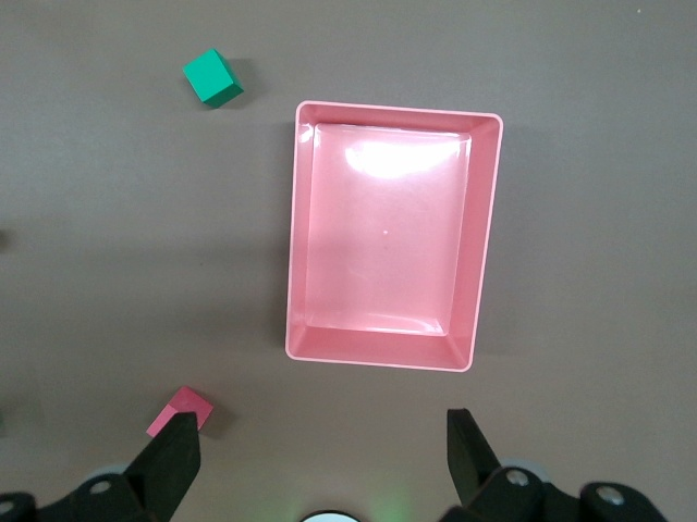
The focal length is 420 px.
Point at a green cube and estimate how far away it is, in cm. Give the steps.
Pixel: (211, 76)
Edges: (194, 91), (231, 67)
Apparent size = sqrt((231 - 194)^2 + (91 - 67)^2) = 44 px
Real size ≈ 5.6 cm
Distance from the camera = focal length * real size / apparent size = 420 * 5.6 / 44 = 53.5 cm
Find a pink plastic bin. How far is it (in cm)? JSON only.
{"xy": [393, 184], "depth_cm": 59.8}
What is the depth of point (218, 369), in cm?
66.4
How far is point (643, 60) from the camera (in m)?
0.557
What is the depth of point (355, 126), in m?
0.585
